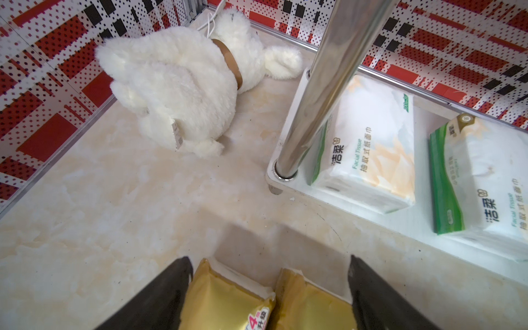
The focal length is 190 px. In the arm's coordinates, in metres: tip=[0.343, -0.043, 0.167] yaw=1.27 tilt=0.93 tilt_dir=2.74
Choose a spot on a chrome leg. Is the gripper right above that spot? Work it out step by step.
Chrome leg: pixel (358, 17)
Where the gripper would land: (249, 263)
Error right in the image ~ 0.028 m
Error up in the image ~ 0.086 m
Image right, in the arm's axes = (cos(yaw), sin(yaw)) = (cos(1.27), sin(1.27)) = (0.296, 0.955)
Image up, in the arm's axes = (-sin(yaw), cos(yaw)) = (-0.955, 0.296)
Move = error right * image right + error up * image up = 0.028 * (0.296, 0.955) + 0.086 * (-0.955, 0.296) = (-0.074, 0.052) m
Goal = tip + move = (0.343, -0.043) + (-0.074, 0.052) = (0.269, 0.009) m
Distance to move = sqrt((-0.074)**2 + 0.052**2) = 0.090 m
Lined up (within 0.02 m)? 0.090 >= 0.02, so no
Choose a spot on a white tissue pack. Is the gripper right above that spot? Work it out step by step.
White tissue pack: pixel (363, 171)
Where the gripper would land: (249, 263)
Error right in the image ~ 0.095 m
Error up in the image ~ 0.071 m
Image right, in the arm's axes = (cos(yaw), sin(yaw)) = (cos(1.27), sin(1.27)) = (0.296, 0.955)
Image up, in the arm's axes = (-sin(yaw), cos(yaw)) = (-0.955, 0.296)
Move = error right * image right + error up * image up = 0.095 * (0.296, 0.955) + 0.071 * (-0.955, 0.296) = (-0.040, 0.112) m
Goal = tip + move = (0.343, -0.043) + (-0.040, 0.112) = (0.303, 0.069) m
Distance to move = sqrt((-0.040)**2 + 0.112**2) = 0.119 m
Lined up (within 0.02 m)? 0.119 >= 0.02, so no
